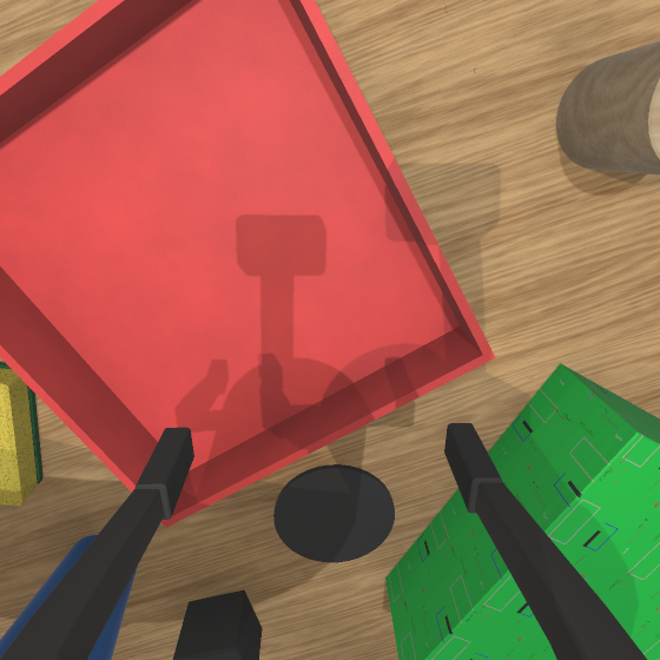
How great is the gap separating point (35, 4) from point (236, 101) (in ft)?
0.319

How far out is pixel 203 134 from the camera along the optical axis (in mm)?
230

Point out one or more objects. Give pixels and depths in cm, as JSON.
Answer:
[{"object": "block", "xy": [219, 629], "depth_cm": 32.6}, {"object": "coaster", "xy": [334, 513], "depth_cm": 32.2}, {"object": "cylinder", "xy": [614, 113], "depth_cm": 18.9}, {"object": "tray", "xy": [213, 242], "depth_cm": 25.0}, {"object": "box", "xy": [575, 499], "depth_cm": 23.3}]

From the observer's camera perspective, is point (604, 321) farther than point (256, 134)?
Yes

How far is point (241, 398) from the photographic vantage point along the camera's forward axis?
11.30 inches

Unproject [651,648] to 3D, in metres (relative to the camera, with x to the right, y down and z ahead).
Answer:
(0.193, 0.191, 0.277)

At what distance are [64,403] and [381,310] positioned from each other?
0.587 ft

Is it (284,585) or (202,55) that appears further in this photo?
(284,585)

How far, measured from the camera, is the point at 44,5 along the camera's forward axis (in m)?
0.211

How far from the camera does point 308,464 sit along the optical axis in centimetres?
31.1

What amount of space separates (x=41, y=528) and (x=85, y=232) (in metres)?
0.219

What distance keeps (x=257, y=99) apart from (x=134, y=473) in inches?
8.37

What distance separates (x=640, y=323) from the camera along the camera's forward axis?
280mm

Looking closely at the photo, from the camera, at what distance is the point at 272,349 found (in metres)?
0.275

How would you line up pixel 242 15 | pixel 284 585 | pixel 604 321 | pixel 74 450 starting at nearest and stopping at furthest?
pixel 242 15
pixel 604 321
pixel 74 450
pixel 284 585

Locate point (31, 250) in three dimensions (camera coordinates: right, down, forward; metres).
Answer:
(-0.161, -0.043, 0.249)

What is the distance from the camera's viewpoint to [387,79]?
22.6 cm

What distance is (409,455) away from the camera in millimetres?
311
